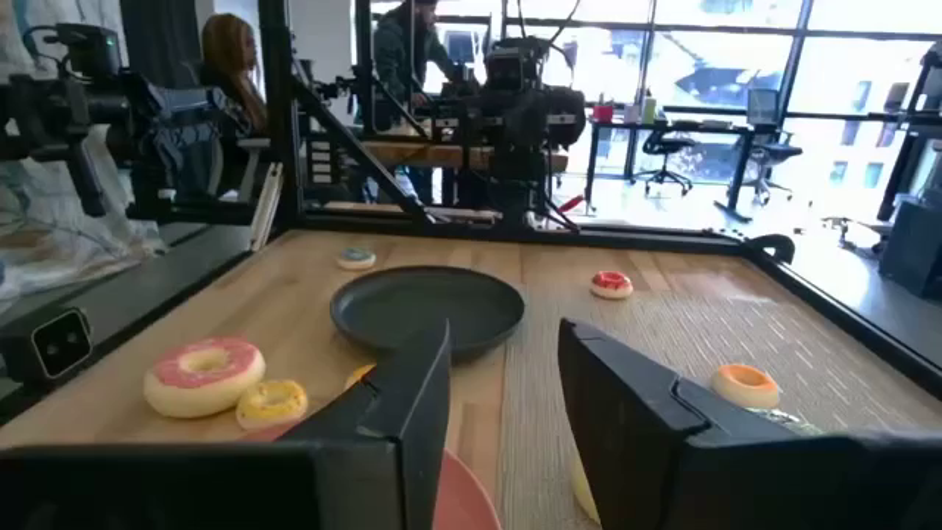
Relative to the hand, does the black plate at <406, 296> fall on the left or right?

left

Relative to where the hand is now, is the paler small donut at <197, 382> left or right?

left

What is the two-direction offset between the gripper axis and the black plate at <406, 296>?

left by 7.9 centimetres / down by 16.7 centimetres

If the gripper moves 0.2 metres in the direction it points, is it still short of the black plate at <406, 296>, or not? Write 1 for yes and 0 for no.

1

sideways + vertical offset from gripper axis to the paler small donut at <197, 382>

left by 20.8 centimetres / down by 14.7 centimetres

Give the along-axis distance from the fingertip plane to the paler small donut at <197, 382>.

19.9 centimetres

